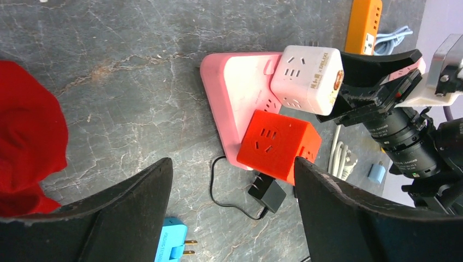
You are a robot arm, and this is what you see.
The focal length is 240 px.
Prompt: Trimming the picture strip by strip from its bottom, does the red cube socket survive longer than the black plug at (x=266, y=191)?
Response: yes

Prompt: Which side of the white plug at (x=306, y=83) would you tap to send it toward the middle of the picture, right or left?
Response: right

